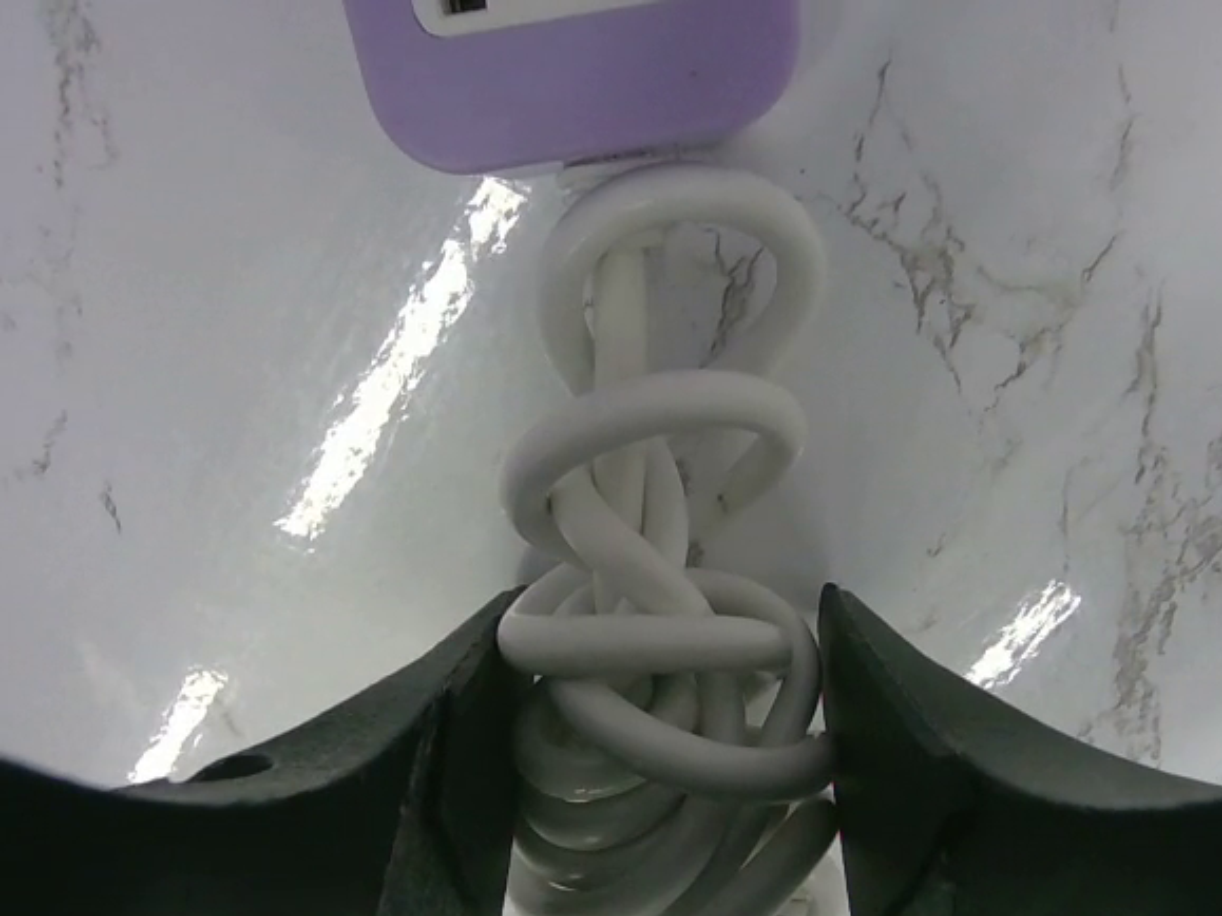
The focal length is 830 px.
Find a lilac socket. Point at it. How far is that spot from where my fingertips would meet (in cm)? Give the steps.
Where the fingertips would meet: pixel (677, 613), depth ≈ 14.9 cm
Lilac socket: pixel (667, 72), depth ≈ 9.5 cm
Forward = object depth - fingertip depth = 9.5 - 14.9 = -5.4 cm
Right of the fingertips ≈ -0.1 cm
Down from the fingertips ≈ -6.9 cm
Distance = √(forward² + right² + down²) = √((-5.4)² + (-0.1)² + (-6.9)²) = 8.8 cm
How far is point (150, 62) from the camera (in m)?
0.116
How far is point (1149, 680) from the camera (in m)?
0.163
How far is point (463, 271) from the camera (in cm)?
12.8
